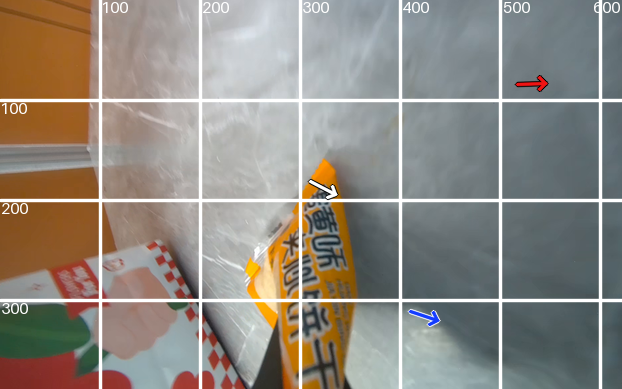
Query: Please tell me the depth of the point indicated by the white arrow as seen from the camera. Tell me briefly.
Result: I'd estimate 10 centimetres.
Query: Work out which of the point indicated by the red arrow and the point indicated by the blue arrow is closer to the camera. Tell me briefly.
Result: The point indicated by the red arrow, I think.
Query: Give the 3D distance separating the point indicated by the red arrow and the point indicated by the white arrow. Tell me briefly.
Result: Close to 7 centimetres.
